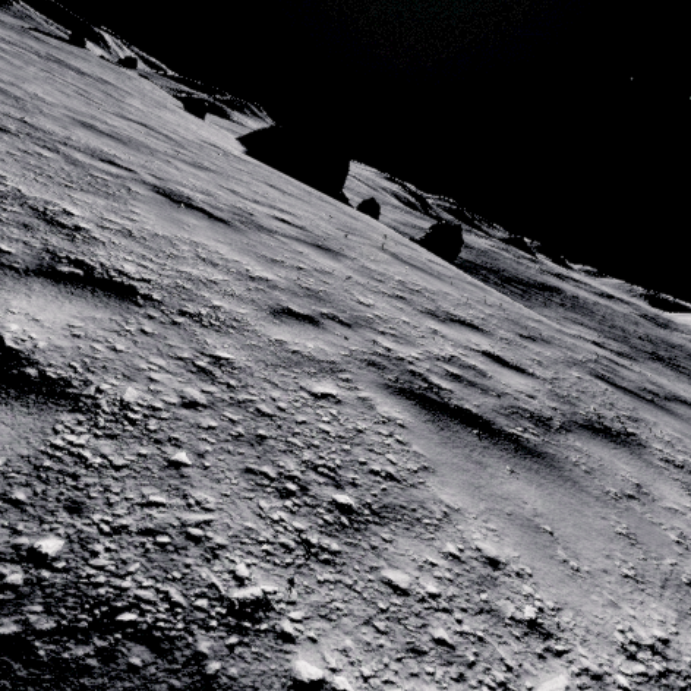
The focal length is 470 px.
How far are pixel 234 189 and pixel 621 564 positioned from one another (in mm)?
7794

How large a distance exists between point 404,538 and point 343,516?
249 millimetres

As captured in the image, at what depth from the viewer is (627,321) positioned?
63.8 metres

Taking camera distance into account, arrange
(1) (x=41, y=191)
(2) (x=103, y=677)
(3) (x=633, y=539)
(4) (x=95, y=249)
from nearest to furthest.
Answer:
1. (2) (x=103, y=677)
2. (3) (x=633, y=539)
3. (4) (x=95, y=249)
4. (1) (x=41, y=191)

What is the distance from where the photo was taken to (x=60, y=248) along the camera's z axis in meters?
2.99

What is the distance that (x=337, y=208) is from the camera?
12343mm

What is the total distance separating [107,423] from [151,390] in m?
0.30

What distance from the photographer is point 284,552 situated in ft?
4.89

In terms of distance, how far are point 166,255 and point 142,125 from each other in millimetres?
10104

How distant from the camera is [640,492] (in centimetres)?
299

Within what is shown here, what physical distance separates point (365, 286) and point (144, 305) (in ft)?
9.78

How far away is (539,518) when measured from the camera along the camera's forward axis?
2228 mm

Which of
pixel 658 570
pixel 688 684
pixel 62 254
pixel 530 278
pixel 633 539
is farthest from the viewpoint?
pixel 530 278

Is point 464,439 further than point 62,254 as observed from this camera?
No

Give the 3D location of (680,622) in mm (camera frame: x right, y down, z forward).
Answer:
(1404, 1162, 1907)

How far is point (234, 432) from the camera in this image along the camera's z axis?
6.41ft

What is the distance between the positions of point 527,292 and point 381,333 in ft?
203

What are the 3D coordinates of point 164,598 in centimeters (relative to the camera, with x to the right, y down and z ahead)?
(-46, 64, 122)

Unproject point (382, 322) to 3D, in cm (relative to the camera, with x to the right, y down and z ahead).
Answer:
(35, -21, 423)

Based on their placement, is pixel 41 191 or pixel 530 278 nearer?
pixel 41 191

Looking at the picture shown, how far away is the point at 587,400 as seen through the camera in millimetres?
4646

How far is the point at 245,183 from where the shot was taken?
946cm

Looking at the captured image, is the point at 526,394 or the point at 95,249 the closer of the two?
the point at 95,249
